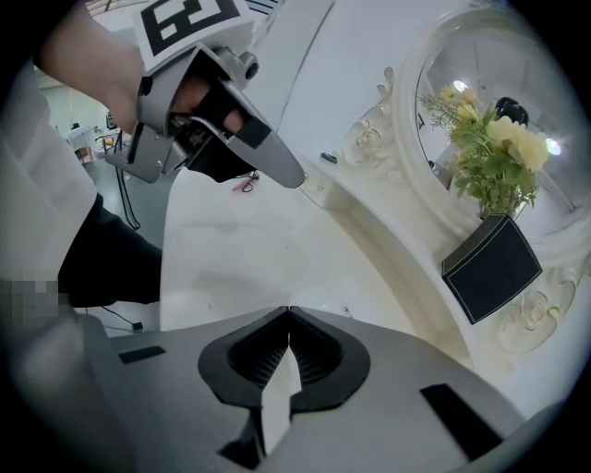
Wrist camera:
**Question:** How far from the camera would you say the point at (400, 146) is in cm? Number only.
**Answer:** 23

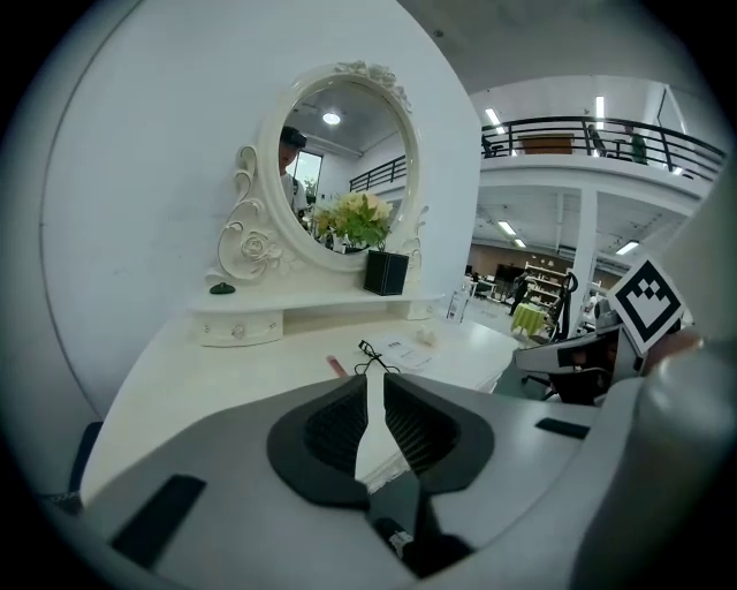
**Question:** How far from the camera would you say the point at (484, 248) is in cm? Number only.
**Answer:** 423

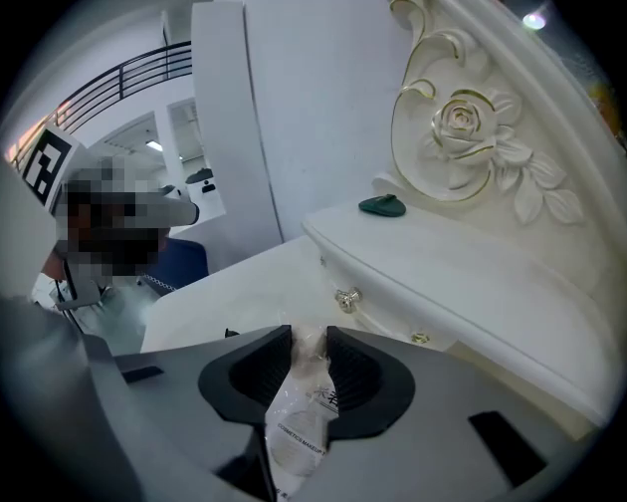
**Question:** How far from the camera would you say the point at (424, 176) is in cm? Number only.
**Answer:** 14

